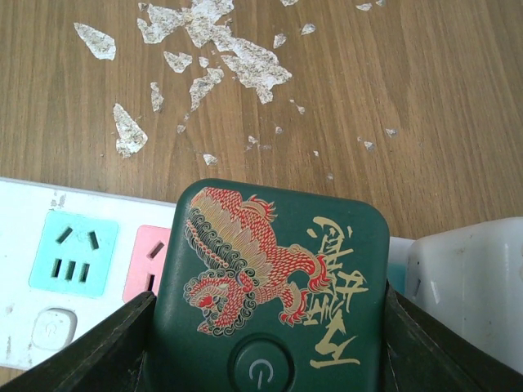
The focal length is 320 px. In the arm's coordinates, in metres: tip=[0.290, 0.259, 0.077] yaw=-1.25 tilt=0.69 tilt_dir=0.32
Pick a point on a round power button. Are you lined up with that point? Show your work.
Round power button: pixel (260, 369)
Where the gripper would land if lowered vertically: (264, 307)
Gap right in the picture ≈ -0.001 m
Gap up in the picture ≈ -0.011 m
Picture right, in the arm's axes = (cos(yaw), sin(yaw)) = (cos(-1.25), sin(-1.25)) = (0.315, -0.949)
Picture up, in the arm's axes = (-sin(yaw), cos(yaw)) = (0.949, 0.315)
Move = gap right · picture right + gap up · picture up = -0.001 · (0.315, -0.949) + (-0.011) · (0.949, 0.315) = (-0.011, -0.003) m
Target = tip + move = (0.290, 0.259) + (-0.011, -0.003) = (0.279, 0.256) m
Length of the move = √((-0.011)² + (-0.003)²) = 0.011 m
Lined up (within 0.02 m)? 0.011 < 0.02, so yes
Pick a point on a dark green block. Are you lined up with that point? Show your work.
Dark green block: pixel (264, 257)
Where the gripper would land if lowered vertically: (264, 307)
Gap right in the picture ≈ 0.000 m
Gap up in the picture ≈ 0.014 m
Picture right, in the arm's axes = (cos(yaw), sin(yaw)) = (cos(-1.25), sin(-1.25)) = (0.315, -0.949)
Picture up, in the arm's axes = (-sin(yaw), cos(yaw)) = (0.949, 0.315)
Move = gap right · picture right + gap up · picture up = 0.000 · (0.315, -0.949) + 0.014 · (0.949, 0.315) = (0.013, 0.004) m
Target = tip + move = (0.290, 0.259) + (0.013, 0.004) = (0.303, 0.263) m
Length of the move = √(0.013² + 0.004²) = 0.014 m
Lined up (within 0.02 m)? 0.014 < 0.02, so yes
